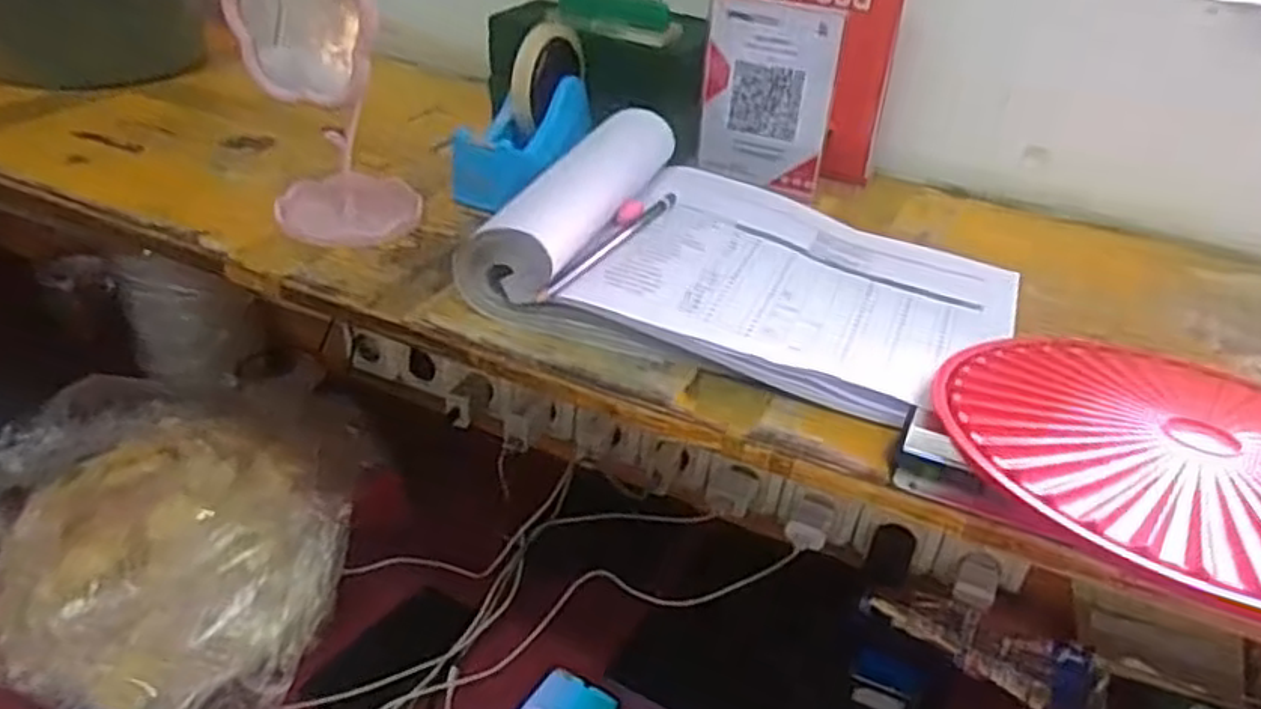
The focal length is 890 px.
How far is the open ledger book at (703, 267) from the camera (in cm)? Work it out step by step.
Opposite edges: (516, 195), (1012, 336)
Real span ≈ 32.8 cm
Span in the image = √((1012 - 516)² + (336 - 195)²) = 516 px
Depth = focal length · real span / span in the image = 890 · 32.8 / 516 = 56.6 cm
